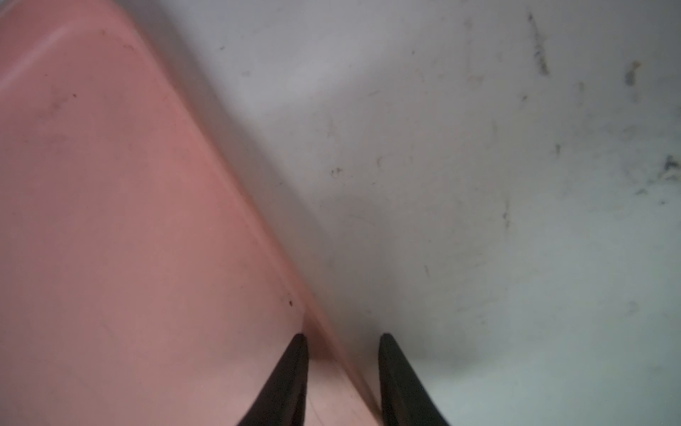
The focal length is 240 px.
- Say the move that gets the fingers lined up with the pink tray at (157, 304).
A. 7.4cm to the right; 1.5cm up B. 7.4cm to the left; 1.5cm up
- B
